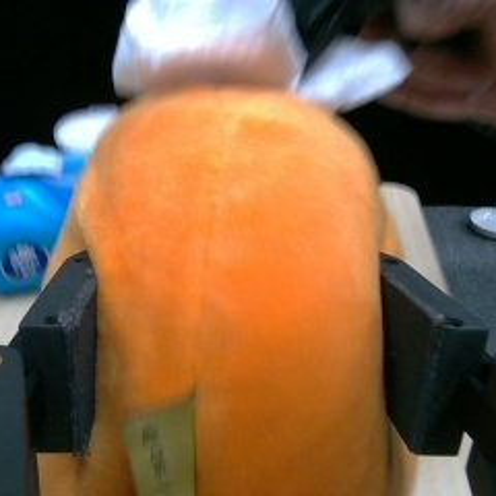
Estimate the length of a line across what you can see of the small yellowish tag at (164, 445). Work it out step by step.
Real size ≈ 1.2 cm
Endpoints: (127, 445), (195, 445)
Size in pixels = 195 − 127 = 68 px
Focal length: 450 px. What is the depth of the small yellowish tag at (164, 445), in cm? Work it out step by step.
Depth = focal length × real size / size in pixels = 450 × 1.2 / 68 = 7.9 cm
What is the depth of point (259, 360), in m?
0.074
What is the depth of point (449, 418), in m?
0.074
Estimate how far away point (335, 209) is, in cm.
8.6
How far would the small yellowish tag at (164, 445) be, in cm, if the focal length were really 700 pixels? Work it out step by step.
Depth = focal length × real size / size in pixels = 700 × 1.2 / 68 = 12.4 cm
